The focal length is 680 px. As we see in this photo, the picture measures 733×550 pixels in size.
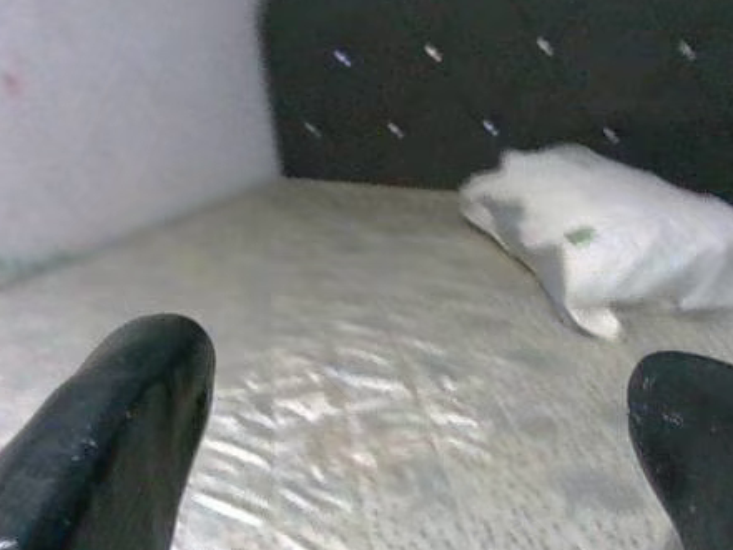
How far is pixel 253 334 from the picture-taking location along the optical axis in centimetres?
103.8

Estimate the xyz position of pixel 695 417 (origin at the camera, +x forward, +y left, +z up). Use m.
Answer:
(0.083, -0.042, -0.018)

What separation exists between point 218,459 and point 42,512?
0.735m

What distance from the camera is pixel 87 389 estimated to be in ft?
0.247

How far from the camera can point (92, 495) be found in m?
0.064

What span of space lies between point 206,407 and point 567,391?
789mm

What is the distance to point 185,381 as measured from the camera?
0.295 ft

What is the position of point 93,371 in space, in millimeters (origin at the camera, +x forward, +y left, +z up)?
(80, 32, -11)

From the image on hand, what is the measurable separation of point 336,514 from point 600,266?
54.8 centimetres

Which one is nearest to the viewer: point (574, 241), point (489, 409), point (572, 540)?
point (572, 540)

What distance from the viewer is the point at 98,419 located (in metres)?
0.070

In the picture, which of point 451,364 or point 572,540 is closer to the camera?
point 572,540

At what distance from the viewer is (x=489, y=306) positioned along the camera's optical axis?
105.9 centimetres

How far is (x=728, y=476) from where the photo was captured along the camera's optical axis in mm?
76

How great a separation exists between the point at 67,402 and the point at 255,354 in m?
0.922

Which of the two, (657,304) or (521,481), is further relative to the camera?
(657,304)

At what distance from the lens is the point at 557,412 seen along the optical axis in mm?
789

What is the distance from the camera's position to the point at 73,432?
0.068 m

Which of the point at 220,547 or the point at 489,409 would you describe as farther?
the point at 489,409

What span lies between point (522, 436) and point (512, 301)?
0.344 m

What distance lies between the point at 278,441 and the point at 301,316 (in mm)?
324

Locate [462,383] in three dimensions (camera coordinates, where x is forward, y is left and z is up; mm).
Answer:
(866, -124, -141)

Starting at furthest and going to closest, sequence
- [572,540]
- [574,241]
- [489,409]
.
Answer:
[574,241]
[489,409]
[572,540]
